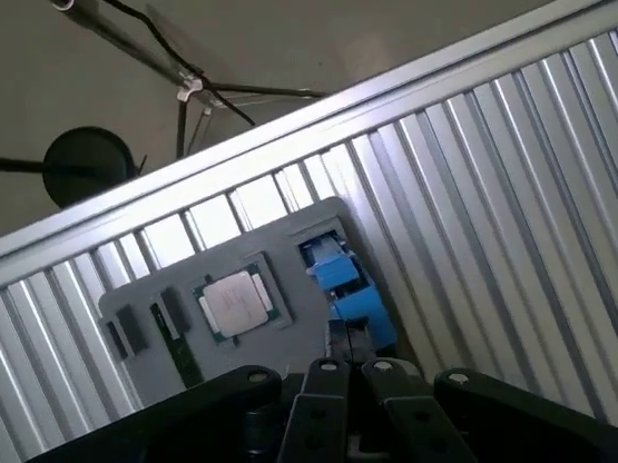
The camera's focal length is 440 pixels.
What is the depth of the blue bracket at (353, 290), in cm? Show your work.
Physical span ≈ 2.3 cm
Edge pixels: (331, 303), (373, 279)
Apparent span = √((373 − 331)² + (303 − 279)²) = 48 px
Depth = focal length × physical span / apparent span = 440 × 2.3 / 48 = 21.1 cm
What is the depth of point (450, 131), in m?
0.34
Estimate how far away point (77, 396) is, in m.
0.34
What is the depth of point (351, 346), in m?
0.14
